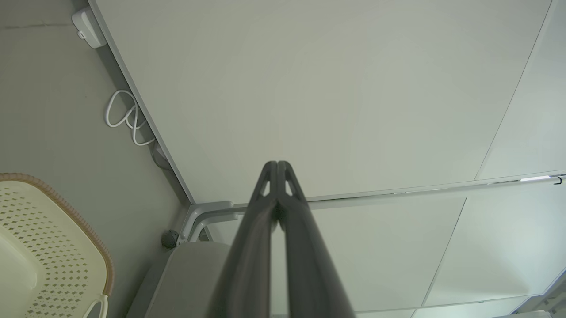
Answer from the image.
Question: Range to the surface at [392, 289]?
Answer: That's 132.6 centimeters.

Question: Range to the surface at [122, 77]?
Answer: That's 70.0 centimeters.

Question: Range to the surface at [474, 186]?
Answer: That's 84.4 centimeters.

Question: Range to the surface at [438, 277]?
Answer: That's 121.9 centimeters.

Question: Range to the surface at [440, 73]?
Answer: That's 62.3 centimeters.

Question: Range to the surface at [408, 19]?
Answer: That's 55.1 centimeters.

